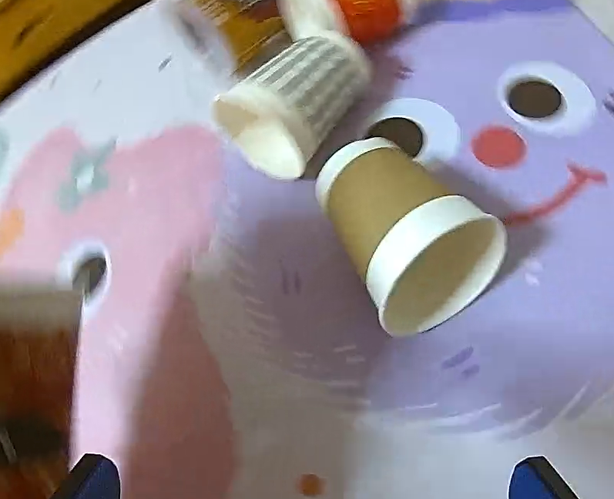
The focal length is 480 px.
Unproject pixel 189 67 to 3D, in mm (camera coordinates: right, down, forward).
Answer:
(-125, -201, 477)

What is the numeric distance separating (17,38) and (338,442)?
134.1 centimetres

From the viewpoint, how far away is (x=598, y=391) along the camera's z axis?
243mm

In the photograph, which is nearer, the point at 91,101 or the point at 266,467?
the point at 266,467

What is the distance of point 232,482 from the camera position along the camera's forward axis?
28.2 cm

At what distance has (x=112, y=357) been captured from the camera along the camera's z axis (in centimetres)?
34.9

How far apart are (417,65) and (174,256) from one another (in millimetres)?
261

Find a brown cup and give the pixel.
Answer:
(411, 234)

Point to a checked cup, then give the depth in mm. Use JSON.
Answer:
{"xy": [295, 103], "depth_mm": 318}

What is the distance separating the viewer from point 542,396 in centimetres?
25.3

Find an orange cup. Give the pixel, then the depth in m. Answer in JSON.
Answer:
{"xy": [357, 3], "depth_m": 0.349}

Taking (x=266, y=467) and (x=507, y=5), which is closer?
(x=266, y=467)

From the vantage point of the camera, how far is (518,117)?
1.103ft

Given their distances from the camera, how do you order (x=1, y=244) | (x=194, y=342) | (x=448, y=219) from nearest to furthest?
1. (x=448, y=219)
2. (x=194, y=342)
3. (x=1, y=244)

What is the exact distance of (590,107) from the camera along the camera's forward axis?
32.4 centimetres

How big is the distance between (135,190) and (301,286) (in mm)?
201

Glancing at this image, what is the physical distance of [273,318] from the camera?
12.72 inches

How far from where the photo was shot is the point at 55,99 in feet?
1.80

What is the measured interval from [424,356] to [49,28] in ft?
4.28

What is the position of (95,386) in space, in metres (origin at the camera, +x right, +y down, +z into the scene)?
(-0.171, 0.106, 0.343)
